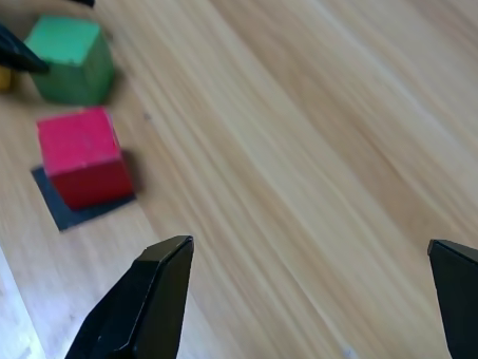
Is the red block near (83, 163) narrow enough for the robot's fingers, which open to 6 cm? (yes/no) yes
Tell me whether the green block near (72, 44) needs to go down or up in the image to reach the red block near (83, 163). down
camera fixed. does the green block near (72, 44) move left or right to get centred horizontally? right
